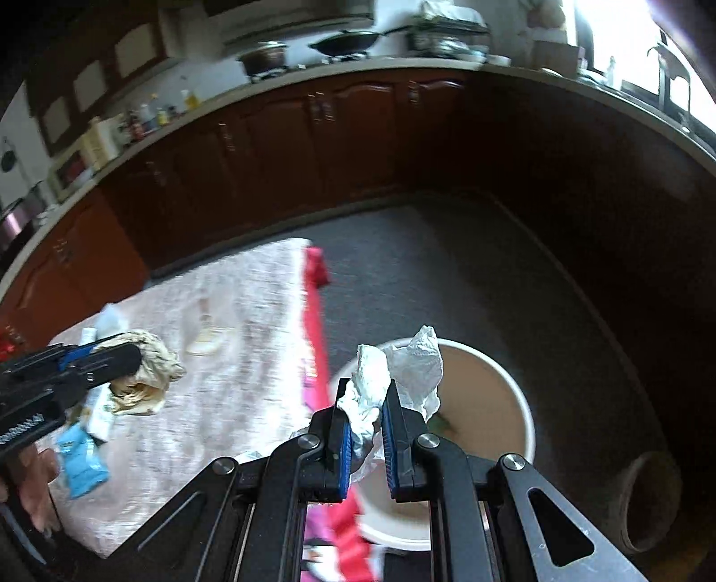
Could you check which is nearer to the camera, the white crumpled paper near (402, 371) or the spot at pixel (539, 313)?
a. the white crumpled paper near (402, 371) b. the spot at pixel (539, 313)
a.
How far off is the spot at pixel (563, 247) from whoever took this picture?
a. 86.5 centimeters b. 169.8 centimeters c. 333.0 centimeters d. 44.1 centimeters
a.
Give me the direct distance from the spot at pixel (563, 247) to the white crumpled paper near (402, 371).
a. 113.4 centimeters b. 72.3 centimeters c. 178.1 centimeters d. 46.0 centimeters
a.
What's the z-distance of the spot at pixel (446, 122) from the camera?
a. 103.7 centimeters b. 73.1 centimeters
a.
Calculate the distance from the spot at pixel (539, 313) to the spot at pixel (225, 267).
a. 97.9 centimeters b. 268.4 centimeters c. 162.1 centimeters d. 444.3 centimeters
a.
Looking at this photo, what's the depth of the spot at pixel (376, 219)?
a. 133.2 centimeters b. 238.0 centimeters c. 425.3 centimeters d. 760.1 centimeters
a.
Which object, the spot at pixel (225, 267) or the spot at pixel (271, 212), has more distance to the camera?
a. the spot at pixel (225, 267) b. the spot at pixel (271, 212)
b.
